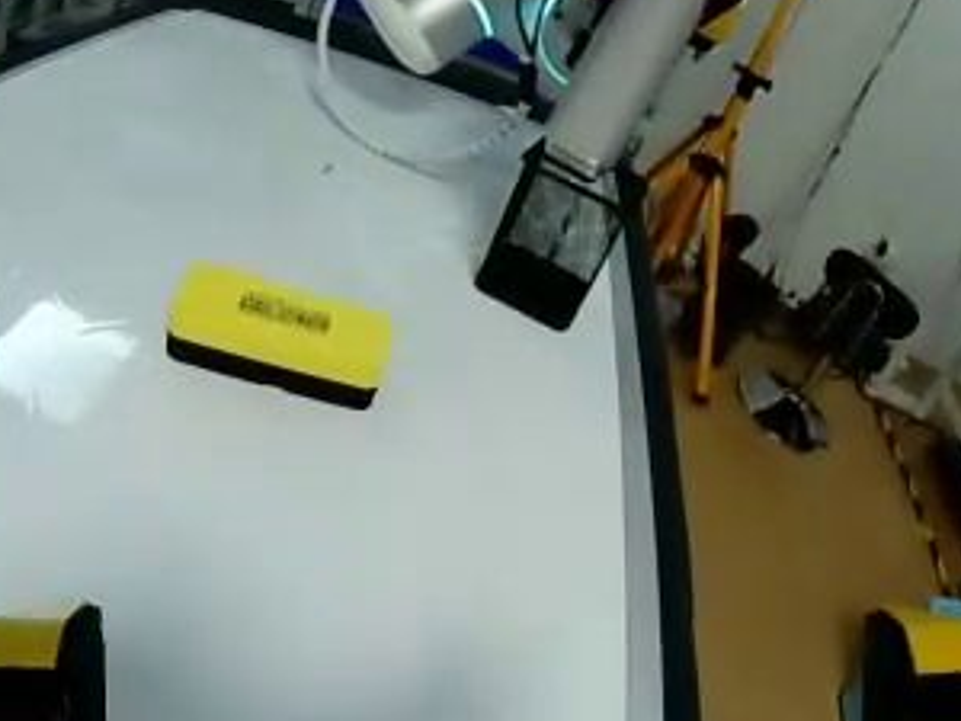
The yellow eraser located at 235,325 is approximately 48 mm in width.
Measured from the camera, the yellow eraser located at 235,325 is 308 mm away.
